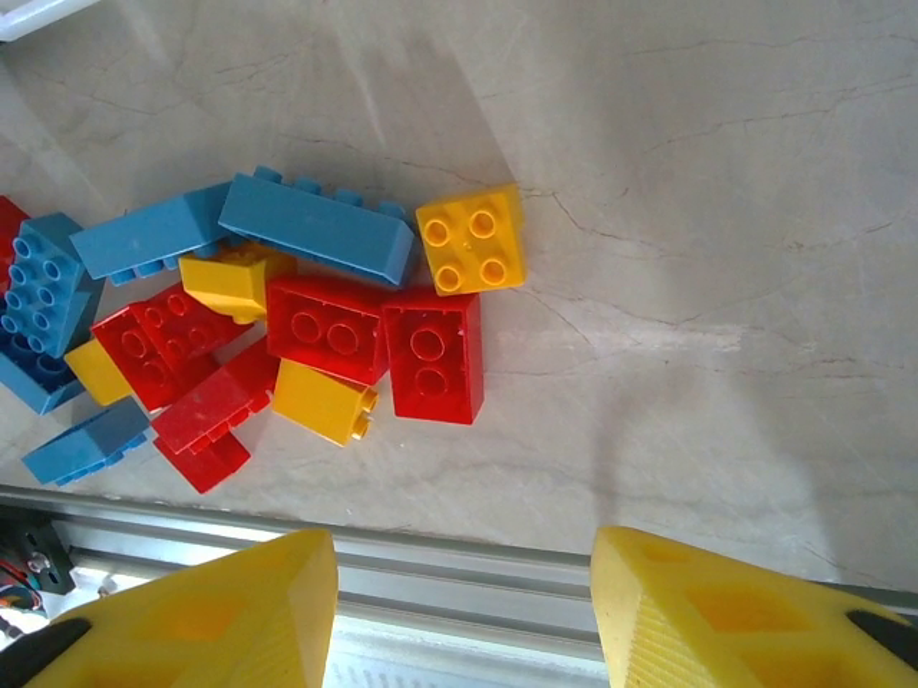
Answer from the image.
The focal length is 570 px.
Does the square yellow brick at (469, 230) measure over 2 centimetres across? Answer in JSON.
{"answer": true}
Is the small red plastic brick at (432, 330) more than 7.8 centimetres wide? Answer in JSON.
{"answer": false}
